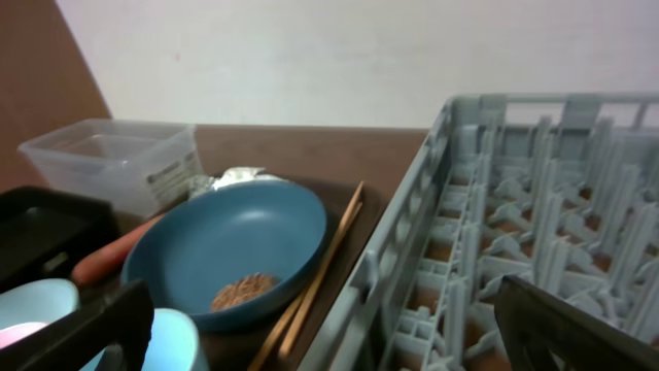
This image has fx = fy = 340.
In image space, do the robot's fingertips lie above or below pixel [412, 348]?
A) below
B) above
B
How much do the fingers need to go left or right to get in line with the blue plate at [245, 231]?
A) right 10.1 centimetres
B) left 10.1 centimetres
B
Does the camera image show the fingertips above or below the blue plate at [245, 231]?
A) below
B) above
A
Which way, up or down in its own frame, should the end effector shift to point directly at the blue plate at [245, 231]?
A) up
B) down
B
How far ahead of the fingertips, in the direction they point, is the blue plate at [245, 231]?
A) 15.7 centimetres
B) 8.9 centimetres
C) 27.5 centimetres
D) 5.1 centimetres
C
